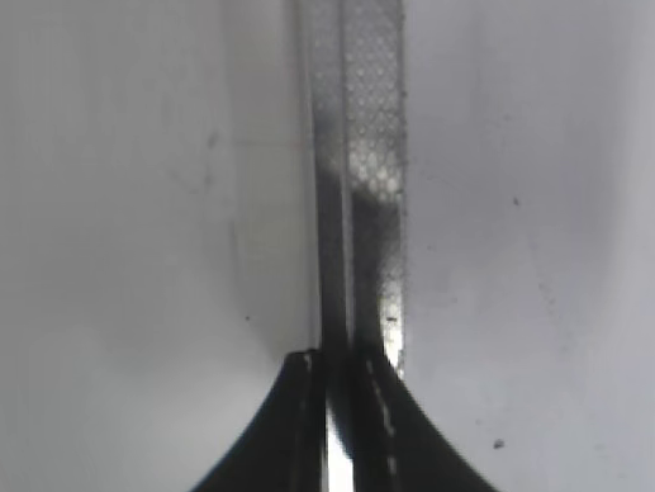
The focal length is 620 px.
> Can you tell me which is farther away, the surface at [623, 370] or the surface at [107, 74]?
the surface at [623, 370]
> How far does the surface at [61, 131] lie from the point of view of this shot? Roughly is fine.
approx. 10 cm
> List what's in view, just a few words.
dark gripper fingers, shiny textured metal strip, pale speckled surface
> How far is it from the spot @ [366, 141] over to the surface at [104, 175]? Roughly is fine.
approx. 5 cm
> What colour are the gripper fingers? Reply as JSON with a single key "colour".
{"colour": "black"}
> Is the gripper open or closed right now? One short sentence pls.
The gripper looks closed, or very nearly so, with its fingertips together.
